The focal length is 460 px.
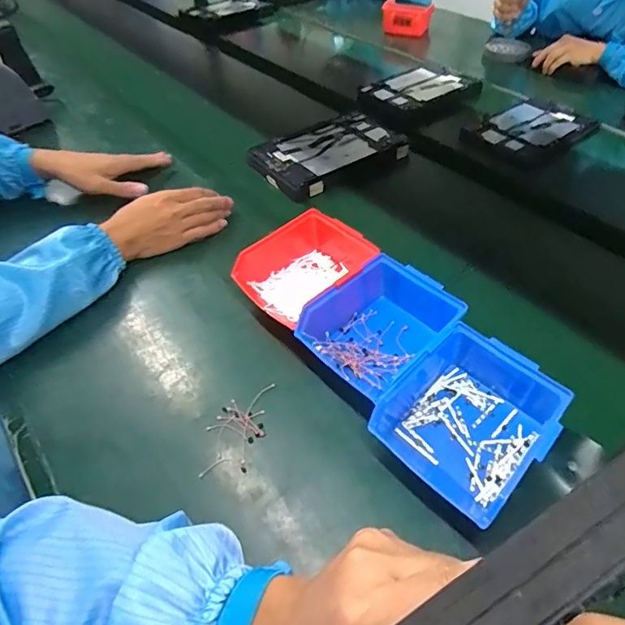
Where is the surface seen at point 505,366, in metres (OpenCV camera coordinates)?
(0.197, 0.054, 0.463)

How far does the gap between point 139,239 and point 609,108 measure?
1.07m

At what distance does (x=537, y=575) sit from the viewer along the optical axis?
0.472 feet

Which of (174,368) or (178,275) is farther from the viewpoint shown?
(178,275)

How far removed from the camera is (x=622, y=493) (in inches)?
5.63

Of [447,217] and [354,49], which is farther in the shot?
[354,49]

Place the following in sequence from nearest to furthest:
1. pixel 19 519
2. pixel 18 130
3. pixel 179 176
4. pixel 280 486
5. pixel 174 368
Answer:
1. pixel 19 519
2. pixel 280 486
3. pixel 174 368
4. pixel 179 176
5. pixel 18 130

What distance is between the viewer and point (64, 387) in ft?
1.69

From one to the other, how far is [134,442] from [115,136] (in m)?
0.70

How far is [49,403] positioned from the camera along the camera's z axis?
1.653ft

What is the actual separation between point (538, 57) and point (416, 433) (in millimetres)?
964

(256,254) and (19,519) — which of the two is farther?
(256,254)

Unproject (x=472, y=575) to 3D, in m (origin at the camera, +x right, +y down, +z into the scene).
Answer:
(0.051, 0.082, 0.150)

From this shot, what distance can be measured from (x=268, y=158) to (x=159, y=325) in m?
0.34

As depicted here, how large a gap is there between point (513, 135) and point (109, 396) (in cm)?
76.5

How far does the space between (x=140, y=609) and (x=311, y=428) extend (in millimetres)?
206

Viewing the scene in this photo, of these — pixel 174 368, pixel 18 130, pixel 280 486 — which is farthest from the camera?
pixel 18 130

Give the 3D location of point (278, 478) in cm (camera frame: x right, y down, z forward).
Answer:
(-2.9, 14.6, 43.5)

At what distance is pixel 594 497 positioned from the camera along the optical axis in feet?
0.48

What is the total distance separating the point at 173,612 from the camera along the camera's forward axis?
11.29 inches

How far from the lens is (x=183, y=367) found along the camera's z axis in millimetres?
514

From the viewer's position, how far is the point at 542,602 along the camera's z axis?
0.14m

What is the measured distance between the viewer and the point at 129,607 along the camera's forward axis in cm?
28.7
